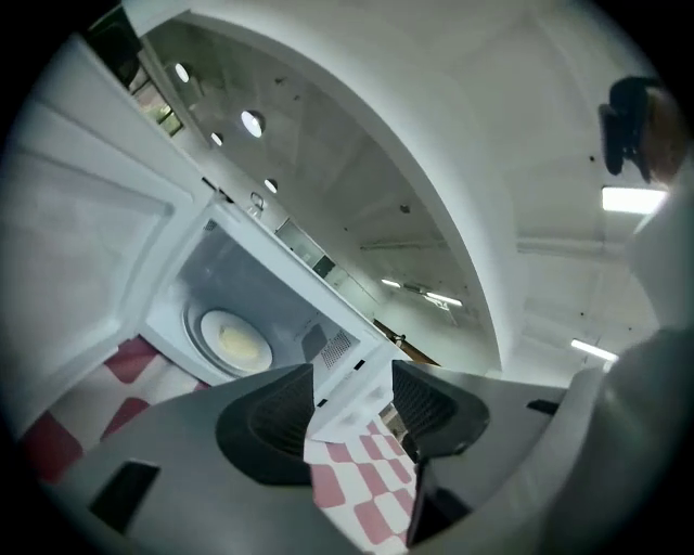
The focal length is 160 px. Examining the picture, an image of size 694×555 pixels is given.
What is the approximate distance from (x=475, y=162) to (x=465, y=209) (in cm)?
71.3

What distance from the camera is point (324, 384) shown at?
0.815ft

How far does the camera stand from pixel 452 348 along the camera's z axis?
4.027 metres

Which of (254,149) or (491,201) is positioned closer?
(491,201)

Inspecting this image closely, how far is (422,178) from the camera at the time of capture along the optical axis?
44.05 inches

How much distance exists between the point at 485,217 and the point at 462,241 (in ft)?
1.981

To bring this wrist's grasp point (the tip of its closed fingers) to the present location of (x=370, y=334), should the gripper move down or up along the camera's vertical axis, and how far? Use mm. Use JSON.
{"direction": "down", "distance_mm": 34}

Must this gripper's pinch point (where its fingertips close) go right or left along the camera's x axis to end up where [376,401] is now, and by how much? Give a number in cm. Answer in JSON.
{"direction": "right", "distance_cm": 4.2}

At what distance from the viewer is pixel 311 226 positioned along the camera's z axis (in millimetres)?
5046

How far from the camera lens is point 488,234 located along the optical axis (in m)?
1.532

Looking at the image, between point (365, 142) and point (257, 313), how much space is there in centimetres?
320.2

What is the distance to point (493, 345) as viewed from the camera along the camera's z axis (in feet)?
7.471

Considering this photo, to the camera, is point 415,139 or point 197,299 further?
point 415,139

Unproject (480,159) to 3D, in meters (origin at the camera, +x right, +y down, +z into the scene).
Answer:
(1.546, -1.437, 1.349)

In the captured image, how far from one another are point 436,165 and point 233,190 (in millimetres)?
5077

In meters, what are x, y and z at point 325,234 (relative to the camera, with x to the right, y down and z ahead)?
(-0.781, -1.552, 5.257)

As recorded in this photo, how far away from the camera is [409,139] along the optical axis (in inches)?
38.87

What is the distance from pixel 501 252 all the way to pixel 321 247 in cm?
469.4

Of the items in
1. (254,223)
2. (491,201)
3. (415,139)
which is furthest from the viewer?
(491,201)

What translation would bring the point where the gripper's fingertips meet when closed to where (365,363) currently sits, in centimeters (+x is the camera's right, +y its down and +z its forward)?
(2.1, 9.2, 16.0)

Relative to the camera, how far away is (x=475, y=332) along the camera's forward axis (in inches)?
151.09

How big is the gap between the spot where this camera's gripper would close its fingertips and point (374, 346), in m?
0.175

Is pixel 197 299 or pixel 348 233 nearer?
pixel 197 299

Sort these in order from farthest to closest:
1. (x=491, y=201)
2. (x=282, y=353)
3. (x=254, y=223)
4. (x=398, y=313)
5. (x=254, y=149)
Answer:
(x=398, y=313) > (x=254, y=149) > (x=491, y=201) > (x=282, y=353) > (x=254, y=223)

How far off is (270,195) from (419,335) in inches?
253.74

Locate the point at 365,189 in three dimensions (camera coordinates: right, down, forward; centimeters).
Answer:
(37.4, -211.1, 343.2)

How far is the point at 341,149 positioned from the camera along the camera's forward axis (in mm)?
2811
